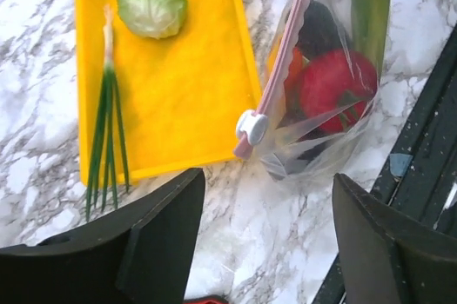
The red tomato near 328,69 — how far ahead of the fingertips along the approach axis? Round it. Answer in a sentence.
The gripper's remaining advance to be level with the red tomato near 328,69 is 17 cm.
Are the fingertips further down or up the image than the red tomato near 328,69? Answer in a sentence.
The fingertips are further down in the image.
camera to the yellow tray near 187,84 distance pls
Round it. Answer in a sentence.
In this image, the depth of the yellow tray near 187,84 is roughly 52 cm.
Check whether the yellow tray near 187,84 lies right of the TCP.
no
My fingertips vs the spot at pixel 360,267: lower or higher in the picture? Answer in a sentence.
In the picture, the fingertips appear higher than the spot at pixel 360,267.
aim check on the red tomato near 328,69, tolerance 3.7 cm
no
